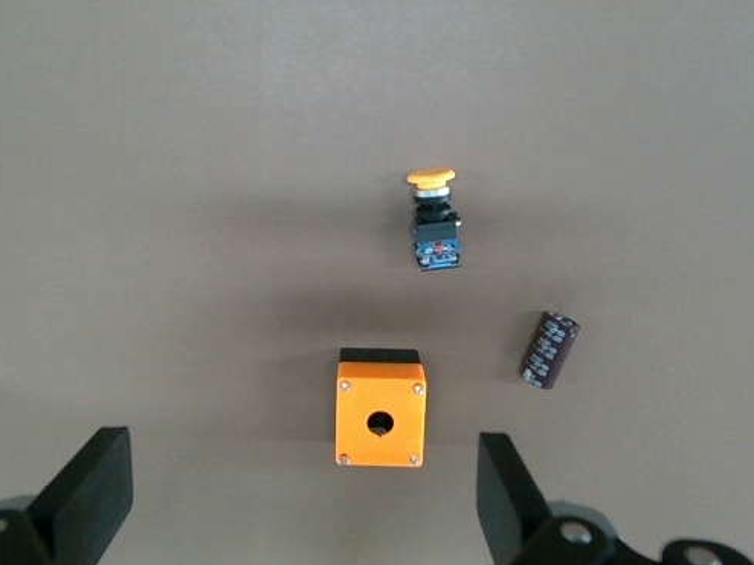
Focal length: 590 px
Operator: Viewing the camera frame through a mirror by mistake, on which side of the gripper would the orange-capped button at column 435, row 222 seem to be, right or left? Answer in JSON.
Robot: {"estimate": "left"}
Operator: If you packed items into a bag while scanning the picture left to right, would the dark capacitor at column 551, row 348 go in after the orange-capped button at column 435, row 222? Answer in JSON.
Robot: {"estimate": "yes"}
